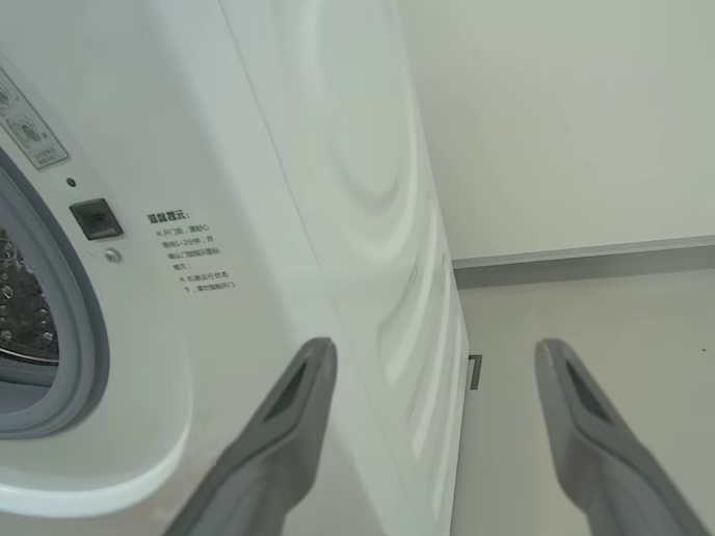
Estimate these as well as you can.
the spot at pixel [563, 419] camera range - 8.0 centimeters
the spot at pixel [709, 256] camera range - 81.9 centimeters
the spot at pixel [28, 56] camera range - 21.9 centimeters
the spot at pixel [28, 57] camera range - 22.0 centimeters
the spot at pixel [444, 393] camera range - 56.8 centimeters
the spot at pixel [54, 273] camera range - 30.1 centimeters
